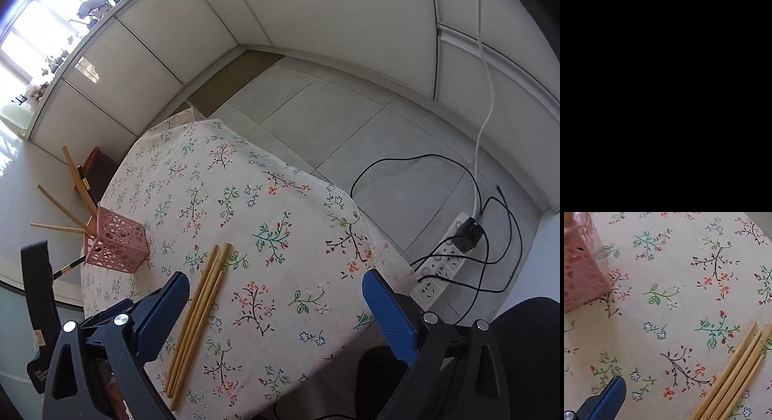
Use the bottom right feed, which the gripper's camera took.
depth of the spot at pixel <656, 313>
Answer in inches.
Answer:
The spot at pixel <656, 313> sits about 7.1 in away.
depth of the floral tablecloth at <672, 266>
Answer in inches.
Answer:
The floral tablecloth at <672, 266> sits about 7.8 in away.
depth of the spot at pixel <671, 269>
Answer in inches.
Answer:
The spot at pixel <671, 269> sits about 7.8 in away.
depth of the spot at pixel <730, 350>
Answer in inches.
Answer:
The spot at pixel <730, 350> sits about 6.6 in away.
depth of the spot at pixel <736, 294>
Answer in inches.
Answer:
The spot at pixel <736, 294> sits about 7.4 in away.
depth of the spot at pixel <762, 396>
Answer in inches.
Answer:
The spot at pixel <762, 396> sits about 6.0 in away.
